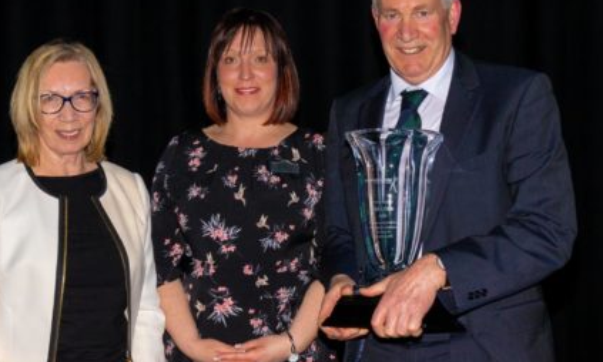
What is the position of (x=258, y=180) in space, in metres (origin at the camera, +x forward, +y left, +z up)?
(3.01, 0.13, 0.00)

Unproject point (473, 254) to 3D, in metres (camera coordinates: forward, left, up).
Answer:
(2.11, -0.35, -0.15)

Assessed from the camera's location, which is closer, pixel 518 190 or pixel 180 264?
pixel 518 190

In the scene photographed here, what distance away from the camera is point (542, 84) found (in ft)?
7.38

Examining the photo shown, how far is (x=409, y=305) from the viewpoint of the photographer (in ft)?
6.75

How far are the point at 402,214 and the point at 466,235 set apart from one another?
0.48 feet

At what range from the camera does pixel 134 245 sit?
2.69m

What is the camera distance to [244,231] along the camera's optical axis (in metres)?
2.95

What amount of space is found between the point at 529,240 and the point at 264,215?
1010mm

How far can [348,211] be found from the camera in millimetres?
2472

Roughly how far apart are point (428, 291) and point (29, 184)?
1089mm

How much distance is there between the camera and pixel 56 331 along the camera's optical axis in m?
2.49

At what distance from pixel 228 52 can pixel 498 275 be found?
1.31 meters

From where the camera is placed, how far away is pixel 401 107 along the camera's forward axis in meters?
2.39

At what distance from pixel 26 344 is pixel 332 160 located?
873 millimetres

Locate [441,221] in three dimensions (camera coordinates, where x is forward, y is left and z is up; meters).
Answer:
(2.25, -0.30, -0.09)

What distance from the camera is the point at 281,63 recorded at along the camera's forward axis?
124 inches

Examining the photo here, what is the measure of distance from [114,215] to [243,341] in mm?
548

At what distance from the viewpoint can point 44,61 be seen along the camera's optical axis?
2.64m

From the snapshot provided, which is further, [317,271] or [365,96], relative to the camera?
[317,271]

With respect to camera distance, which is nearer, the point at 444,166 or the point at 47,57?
the point at 444,166
